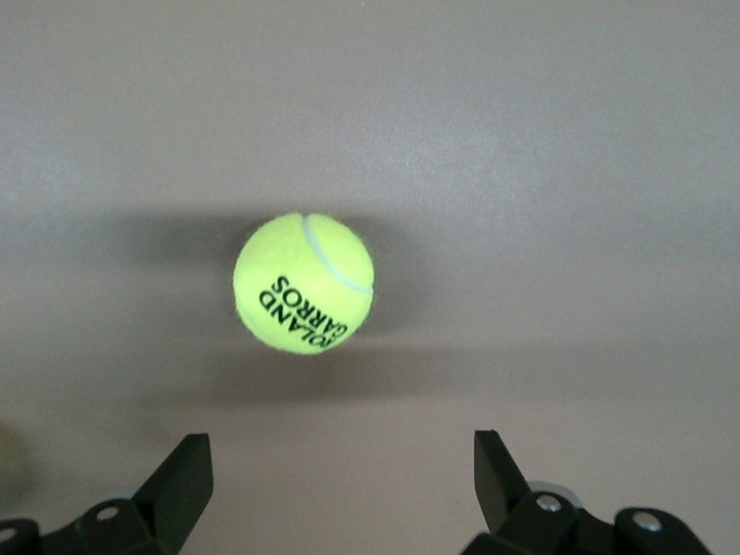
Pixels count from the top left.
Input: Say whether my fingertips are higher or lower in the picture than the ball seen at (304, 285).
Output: Lower.
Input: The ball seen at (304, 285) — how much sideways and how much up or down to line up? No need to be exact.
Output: Left 19 millimeters, then up 52 millimeters.
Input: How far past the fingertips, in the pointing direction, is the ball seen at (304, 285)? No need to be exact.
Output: 44 millimeters.
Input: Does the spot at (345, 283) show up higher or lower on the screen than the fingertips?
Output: Higher.
